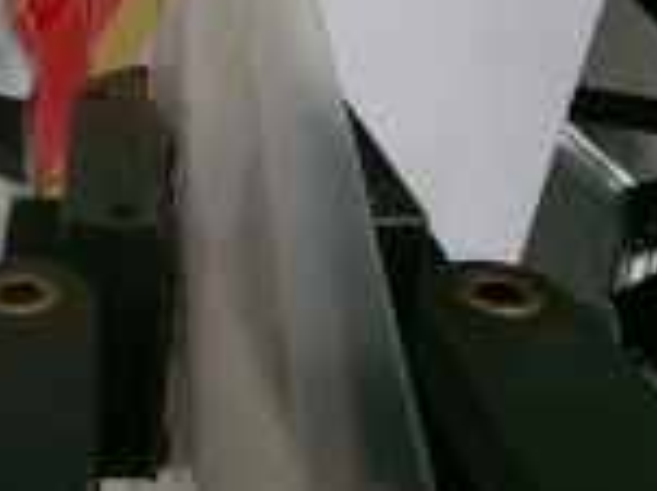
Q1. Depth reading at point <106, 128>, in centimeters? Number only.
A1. 9.8

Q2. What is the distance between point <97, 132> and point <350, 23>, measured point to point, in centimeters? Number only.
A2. 29.9

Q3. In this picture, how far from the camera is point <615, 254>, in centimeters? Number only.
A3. 166.4

